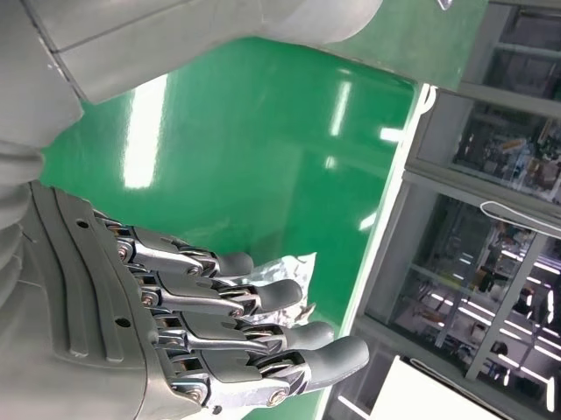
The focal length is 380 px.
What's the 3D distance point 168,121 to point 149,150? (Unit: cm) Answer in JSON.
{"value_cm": 2.4}
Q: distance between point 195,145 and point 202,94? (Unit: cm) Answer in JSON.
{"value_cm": 3.8}
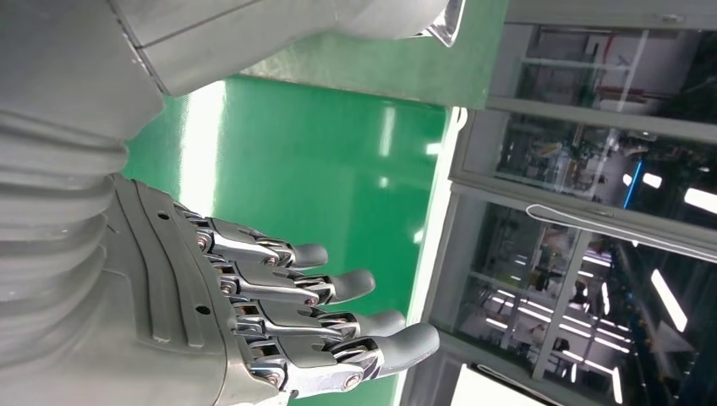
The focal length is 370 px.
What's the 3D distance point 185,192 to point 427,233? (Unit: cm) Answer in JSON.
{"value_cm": 61.3}
